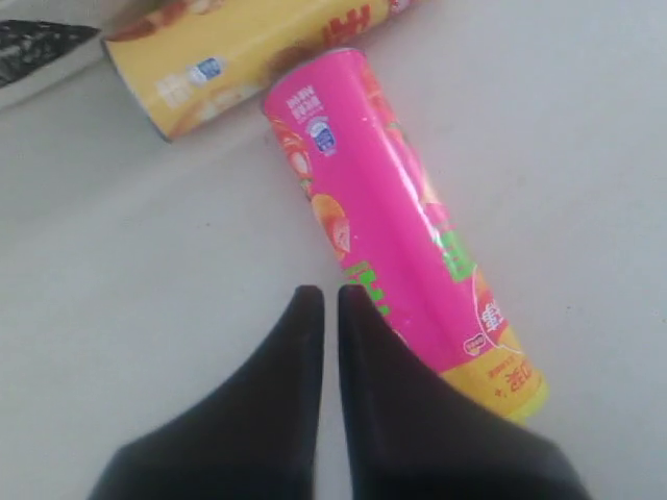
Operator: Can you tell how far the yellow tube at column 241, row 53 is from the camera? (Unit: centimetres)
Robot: 28.7 centimetres
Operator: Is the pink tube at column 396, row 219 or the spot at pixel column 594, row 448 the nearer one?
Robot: the pink tube at column 396, row 219
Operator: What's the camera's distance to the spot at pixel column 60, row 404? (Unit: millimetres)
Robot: 324 millimetres
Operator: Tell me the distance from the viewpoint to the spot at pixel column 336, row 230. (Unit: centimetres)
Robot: 26.9 centimetres
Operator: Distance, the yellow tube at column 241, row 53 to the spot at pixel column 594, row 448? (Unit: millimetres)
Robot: 303 millimetres
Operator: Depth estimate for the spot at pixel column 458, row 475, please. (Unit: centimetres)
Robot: 5.4 centimetres
